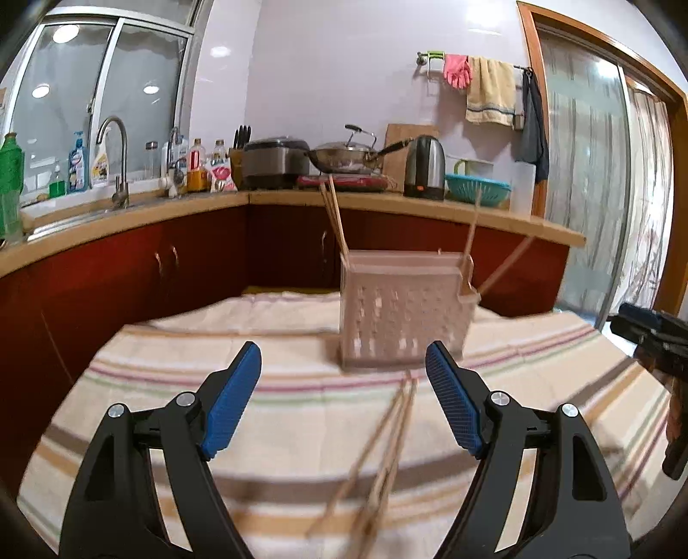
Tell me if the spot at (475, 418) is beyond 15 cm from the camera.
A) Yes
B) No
B)
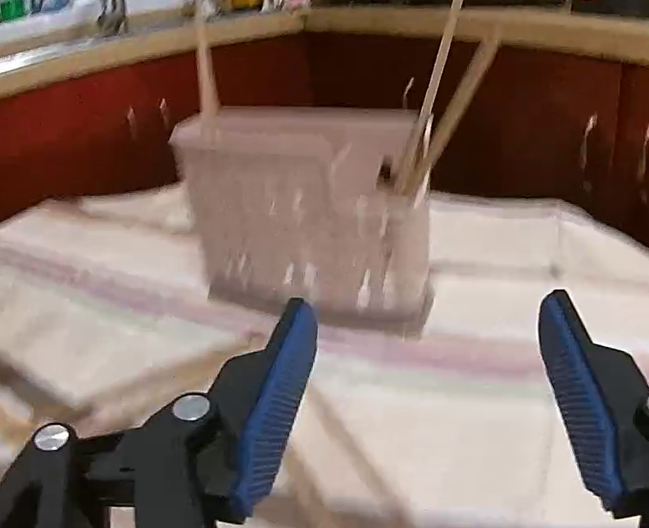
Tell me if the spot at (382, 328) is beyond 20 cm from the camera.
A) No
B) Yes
B)
